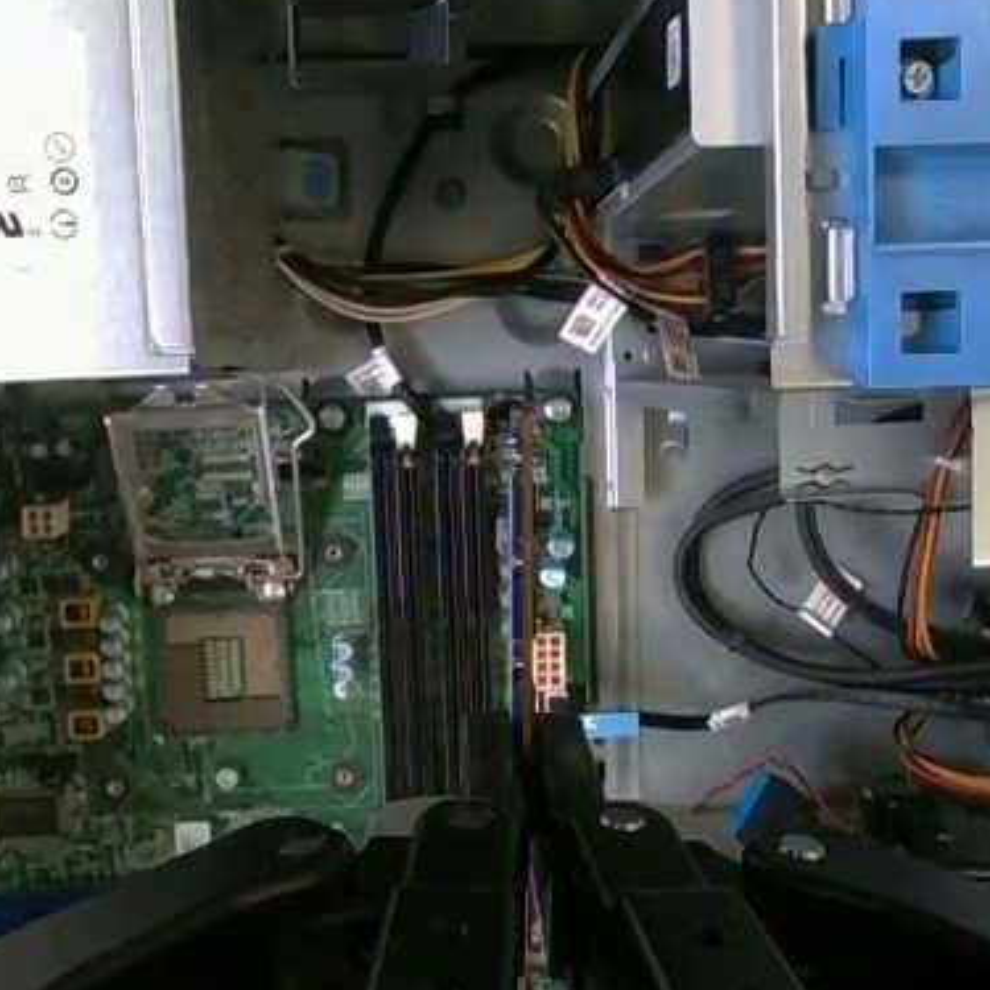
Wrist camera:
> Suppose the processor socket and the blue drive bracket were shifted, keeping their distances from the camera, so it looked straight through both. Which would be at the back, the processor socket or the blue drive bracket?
the processor socket
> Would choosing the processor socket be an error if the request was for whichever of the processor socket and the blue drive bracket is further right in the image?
yes
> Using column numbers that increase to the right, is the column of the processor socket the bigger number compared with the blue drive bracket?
no
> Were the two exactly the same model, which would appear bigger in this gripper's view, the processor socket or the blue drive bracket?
the blue drive bracket
